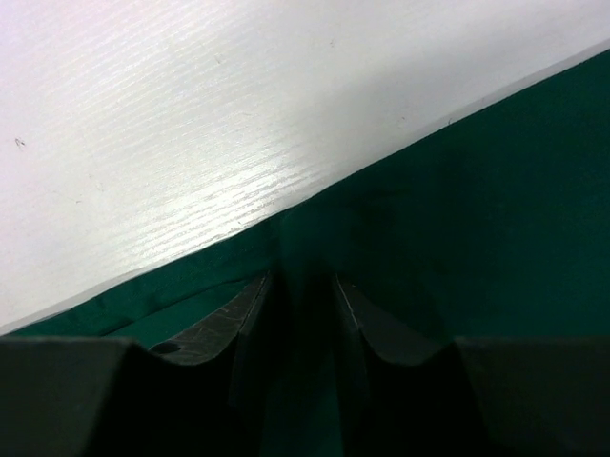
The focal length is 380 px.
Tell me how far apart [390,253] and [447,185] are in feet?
0.106

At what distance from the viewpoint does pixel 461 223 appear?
13.7cm

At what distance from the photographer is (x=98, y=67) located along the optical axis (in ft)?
0.474

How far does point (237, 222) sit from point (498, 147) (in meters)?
0.101

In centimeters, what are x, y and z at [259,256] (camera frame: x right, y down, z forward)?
(-1.7, 1.1, 14.4)

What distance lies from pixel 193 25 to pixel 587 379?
6.09 inches

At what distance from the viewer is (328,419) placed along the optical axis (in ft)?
0.495

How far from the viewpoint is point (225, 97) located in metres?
0.142

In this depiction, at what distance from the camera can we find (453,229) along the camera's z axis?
0.451 feet

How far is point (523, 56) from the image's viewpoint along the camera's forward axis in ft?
0.434

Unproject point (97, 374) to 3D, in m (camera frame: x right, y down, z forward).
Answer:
(-0.018, 0.013, 0.033)

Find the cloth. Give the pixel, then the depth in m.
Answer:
[495, 190], 0.135 m

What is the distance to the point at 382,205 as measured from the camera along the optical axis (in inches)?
5.44

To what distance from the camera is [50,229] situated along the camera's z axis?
15.5 centimetres

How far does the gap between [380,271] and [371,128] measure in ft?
0.177
